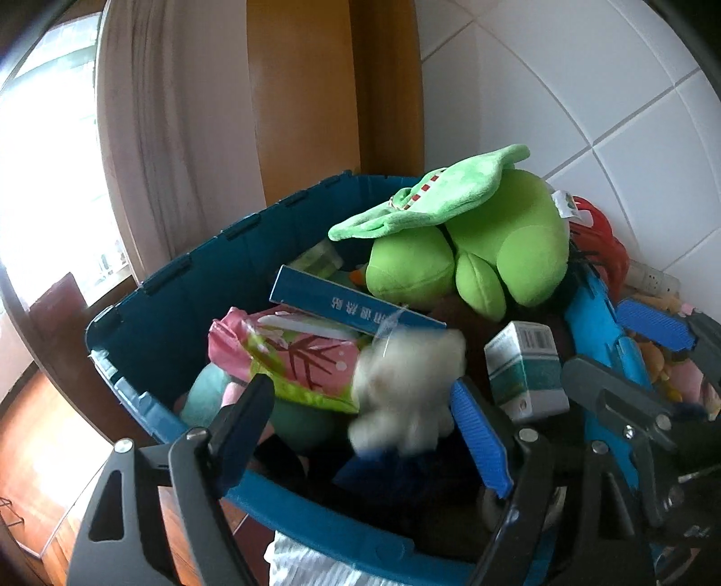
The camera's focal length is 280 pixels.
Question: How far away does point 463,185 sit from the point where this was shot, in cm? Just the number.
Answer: 17.7

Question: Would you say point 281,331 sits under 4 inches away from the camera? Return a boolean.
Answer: False

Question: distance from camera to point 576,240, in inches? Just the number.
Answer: 17.2

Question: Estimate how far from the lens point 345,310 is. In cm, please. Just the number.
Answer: 14.4

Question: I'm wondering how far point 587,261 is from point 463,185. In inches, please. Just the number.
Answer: 5.3

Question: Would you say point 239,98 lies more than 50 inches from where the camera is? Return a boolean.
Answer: False

